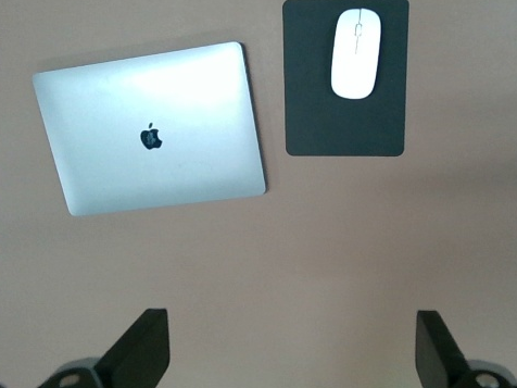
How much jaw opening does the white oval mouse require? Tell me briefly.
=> Maybe 5.9 cm.
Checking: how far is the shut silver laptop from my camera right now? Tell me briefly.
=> Looks like 58.8 cm.
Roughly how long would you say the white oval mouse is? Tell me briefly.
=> Somewhere around 11.1 cm.
